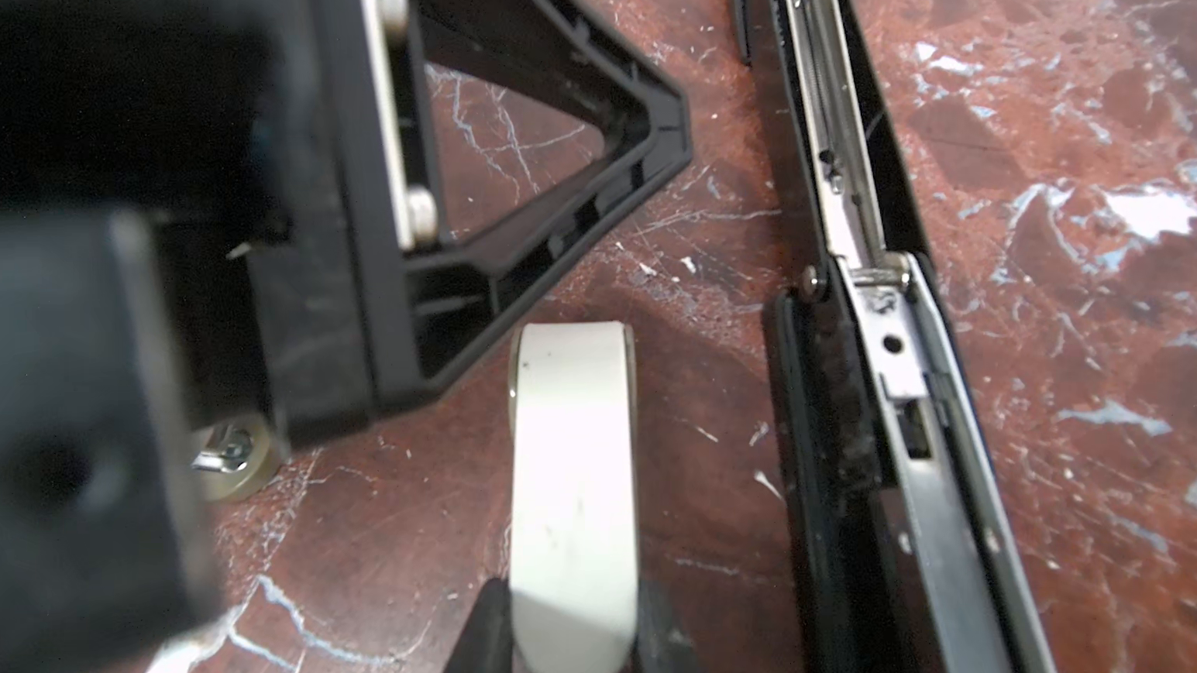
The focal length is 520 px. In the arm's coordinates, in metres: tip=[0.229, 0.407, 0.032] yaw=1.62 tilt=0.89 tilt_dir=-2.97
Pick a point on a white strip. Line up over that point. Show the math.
White strip: at (574, 481)
Going straight down, the gripper lands at: (559, 604)
Error right in the picture ~ 0.005 m
Error up in the picture ~ 0.018 m
Picture right, in the arm's axes = (cos(yaw), sin(yaw)) = (cos(1.62), sin(1.62)) = (-0.049, 0.999)
Picture up, in the arm's axes = (-sin(yaw), cos(yaw)) = (-0.999, -0.049)
Move = error right * picture right + error up * picture up = 0.005 * (-0.049, 0.999) + 0.018 * (-0.999, -0.049) = (-0.018, 0.004) m
Goal = tip + move = (0.229, 0.407) + (-0.018, 0.004) = (0.211, 0.411) m
Length of the move = sqrt((-0.018)**2 + 0.004**2) = 0.018 m
Lined up to begin with (within 0.02 m)? 0.018 < 0.02, so yes
